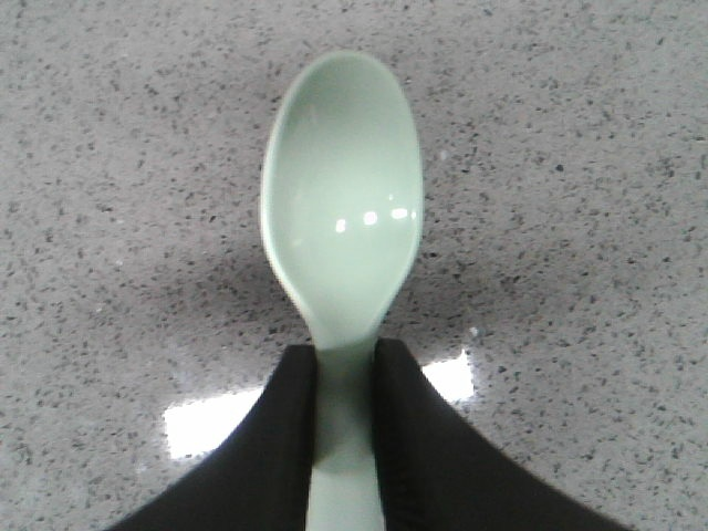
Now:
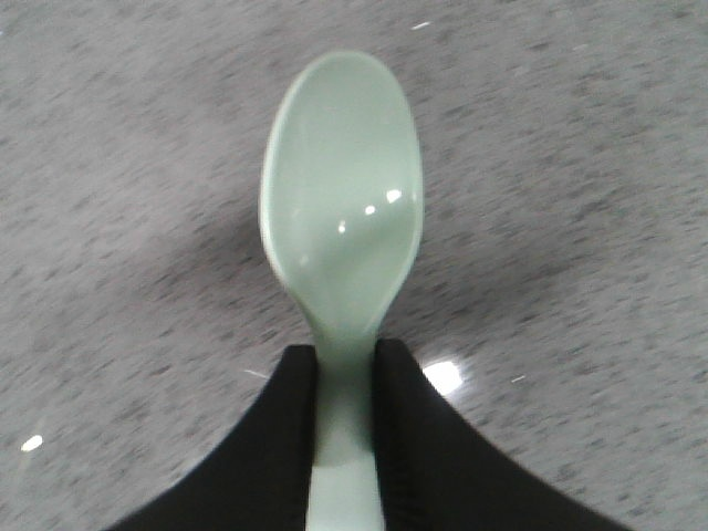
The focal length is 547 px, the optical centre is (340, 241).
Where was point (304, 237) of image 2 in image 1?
moved
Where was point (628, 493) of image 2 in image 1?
out of view
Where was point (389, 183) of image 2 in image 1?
moved
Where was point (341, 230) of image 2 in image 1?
moved
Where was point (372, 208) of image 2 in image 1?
moved
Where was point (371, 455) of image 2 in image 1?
moved
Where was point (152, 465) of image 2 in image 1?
[674, 234]
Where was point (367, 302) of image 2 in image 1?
moved
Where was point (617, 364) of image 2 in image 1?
out of view
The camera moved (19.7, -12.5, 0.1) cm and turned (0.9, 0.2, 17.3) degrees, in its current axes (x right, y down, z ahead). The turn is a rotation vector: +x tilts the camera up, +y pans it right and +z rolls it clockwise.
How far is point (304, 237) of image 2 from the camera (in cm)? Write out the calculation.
In image 1: it moved, so can't triangulate
Estimated depth ≈ 12.0 cm
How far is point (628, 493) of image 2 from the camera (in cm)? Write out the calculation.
In image 1: out of view, so can't triangulate
Estimated depth ≈ 21.3 cm
